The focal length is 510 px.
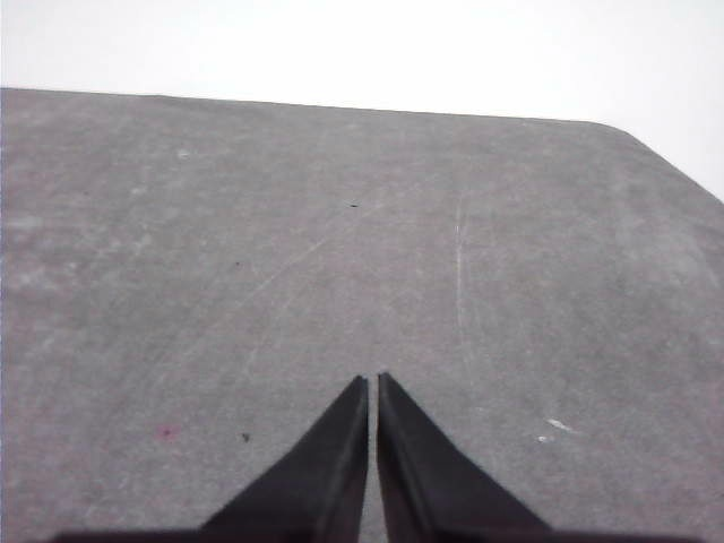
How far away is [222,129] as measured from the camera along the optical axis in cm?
58.4

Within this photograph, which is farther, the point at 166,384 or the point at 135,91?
the point at 135,91

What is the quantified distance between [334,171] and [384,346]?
0.258 m

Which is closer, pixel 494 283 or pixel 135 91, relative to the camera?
pixel 494 283

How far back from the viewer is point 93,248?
366mm

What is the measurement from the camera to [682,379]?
300 mm

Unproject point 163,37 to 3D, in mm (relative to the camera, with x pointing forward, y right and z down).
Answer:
(630, -255, -284)

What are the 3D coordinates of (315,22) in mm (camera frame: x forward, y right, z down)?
(631, -70, -304)

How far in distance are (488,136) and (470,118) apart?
0.070m

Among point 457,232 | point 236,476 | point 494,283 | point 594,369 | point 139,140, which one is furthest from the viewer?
point 139,140

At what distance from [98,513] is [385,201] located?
327mm

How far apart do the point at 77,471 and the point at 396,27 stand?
1.943ft

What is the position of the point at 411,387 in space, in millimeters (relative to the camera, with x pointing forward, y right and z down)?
(279, 21, 64)

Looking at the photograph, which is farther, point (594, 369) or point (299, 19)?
point (299, 19)

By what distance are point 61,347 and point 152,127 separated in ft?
1.185

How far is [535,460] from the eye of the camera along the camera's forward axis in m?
0.246

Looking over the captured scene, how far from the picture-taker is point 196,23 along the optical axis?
62.4cm

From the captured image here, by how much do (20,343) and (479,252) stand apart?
1.005 ft

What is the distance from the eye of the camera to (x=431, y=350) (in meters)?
0.305

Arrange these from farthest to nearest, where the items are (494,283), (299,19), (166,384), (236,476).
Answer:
1. (299,19)
2. (494,283)
3. (166,384)
4. (236,476)

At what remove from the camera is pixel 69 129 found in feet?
1.796

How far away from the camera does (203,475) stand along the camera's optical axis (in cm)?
22.6

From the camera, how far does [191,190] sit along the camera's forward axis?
1.484 ft
